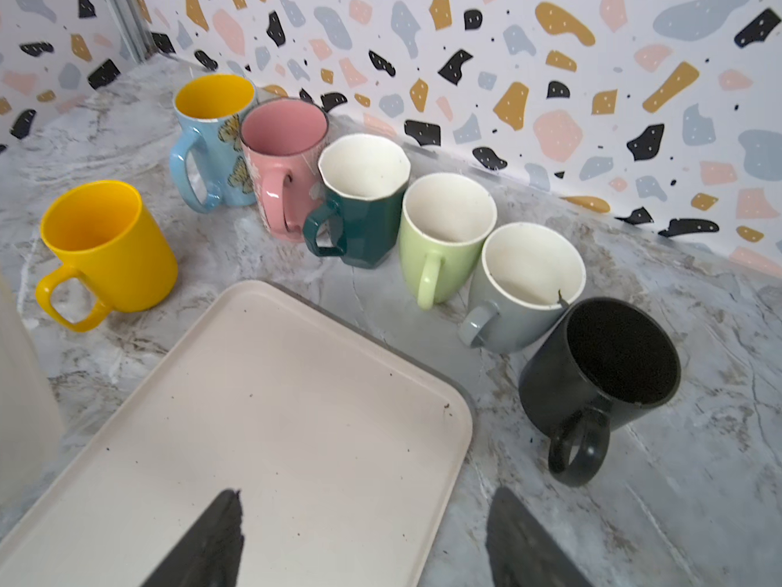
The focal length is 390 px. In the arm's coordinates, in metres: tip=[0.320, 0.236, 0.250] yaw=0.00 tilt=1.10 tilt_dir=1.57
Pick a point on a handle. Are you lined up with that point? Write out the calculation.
Handle: at (66, 272)
Spot straight below the gripper: (360, 565)
Offset right in the picture: about -0.244 m
Offset up in the picture: about 0.186 m
Picture right, in the arm's axes = (cos(yaw), sin(yaw)) = (cos(0.00), sin(0.00)) = (1.000, 0.000)
Picture up, in the arm's axes = (-sin(yaw), cos(yaw)) = (0.000, 1.000)
Move = offset right * picture right + offset up * picture up = -0.244 * (1.000, 0.000) + 0.186 * (0.000, 1.000) = (-0.244, 0.186) m
Goal = tip + move = (0.320, 0.236) + (-0.244, 0.186) = (0.076, 0.422) m
Length of the move = sqrt((-0.244)^2 + 0.186^2) = 0.307 m
Lined up (within 0.02 m)? 0.307 >= 0.02, so no
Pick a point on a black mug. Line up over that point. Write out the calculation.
Black mug: at (600, 338)
Spot straight below the gripper: (360, 565)
Offset right in the picture: about 0.198 m
Offset up in the picture: about 0.141 m
Picture right, in the arm's axes = (cos(yaw), sin(yaw)) = (cos(0.00), sin(0.00)) = (1.000, 0.000)
Picture up, in the arm's axes = (-sin(yaw), cos(yaw)) = (0.000, 1.000)
Move = offset right * picture right + offset up * picture up = 0.198 * (1.000, 0.000) + 0.141 * (0.000, 1.000) = (0.198, 0.141) m
Goal = tip + move = (0.320, 0.236) + (0.198, 0.141) = (0.518, 0.377) m
Length of the move = sqrt(0.198^2 + 0.141^2) = 0.243 m
Already lined up (within 0.02 m)? 0.243 >= 0.02, so no
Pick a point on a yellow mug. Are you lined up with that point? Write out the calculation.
Yellow mug: at (120, 263)
Spot straight below the gripper: (360, 565)
Offset right in the picture: about -0.209 m
Offset up in the picture: about 0.202 m
Picture right, in the arm's axes = (cos(yaw), sin(yaw)) = (cos(0.00), sin(0.00)) = (1.000, 0.000)
Picture up, in the arm's axes = (-sin(yaw), cos(yaw)) = (0.000, 1.000)
Move = offset right * picture right + offset up * picture up = -0.209 * (1.000, 0.000) + 0.202 * (0.000, 1.000) = (-0.209, 0.202) m
Goal = tip + move = (0.320, 0.236) + (-0.209, 0.202) = (0.111, 0.438) m
Length of the move = sqrt((-0.209)^2 + 0.202^2) = 0.291 m
Lined up (within 0.02 m)? 0.291 >= 0.02, so no
